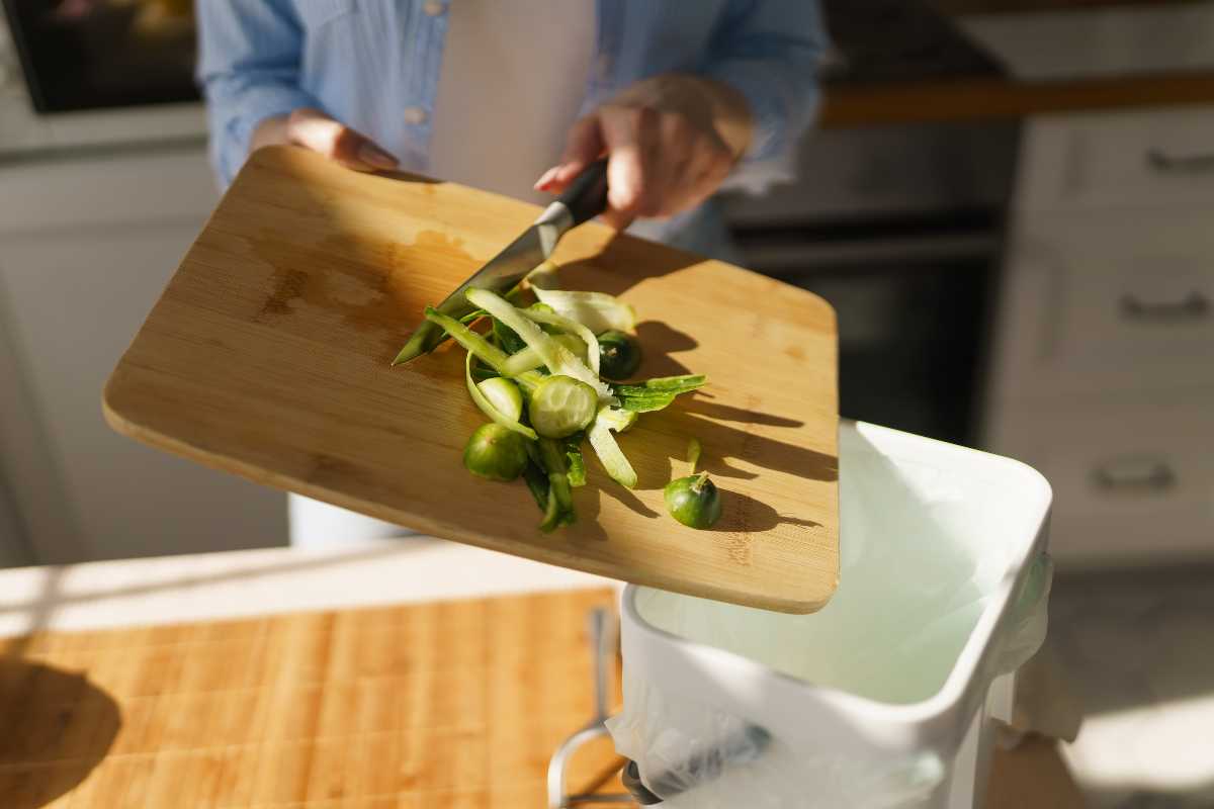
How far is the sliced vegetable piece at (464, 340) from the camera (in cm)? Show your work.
Endpoints: (426, 312), (508, 368)
True size ≈ 6.7 cm
Size in pixels = √((508 − 426)² + (368 − 312)²) = 99 px
Focal length ≈ 1180 px
Distance = focal length × true size ÷ size in pixels = 1180 × 6.7 ÷ 99 = 79.9 cm
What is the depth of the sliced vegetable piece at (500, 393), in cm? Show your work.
Endpoints: (467, 353), (537, 438)
True size ≈ 7.2 cm
Size in pixels = √((537 − 467)² + (438 − 353)²) = 110 px
Distance = focal length × true size ÷ size in pixels = 1180 × 7.2 ÷ 110 = 77.2 cm
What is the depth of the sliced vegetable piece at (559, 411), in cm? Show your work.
Endpoints: (527, 407), (598, 407)
True size ≈ 4.5 cm
Size in pixels = 598 − 527 = 71 px
Distance = focal length × true size ÷ size in pixels = 1180 × 4.5 ÷ 71 = 74.8 cm
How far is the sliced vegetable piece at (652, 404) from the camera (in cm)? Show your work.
Endpoints: (621, 404), (675, 400)
True size ≈ 3.6 cm
Size in pixels = √((675 − 621)² + (404 − 400)²) = 54 px
Distance = focal length × true size ÷ size in pixels = 1180 × 3.6 ÷ 54 = 78.7 cm
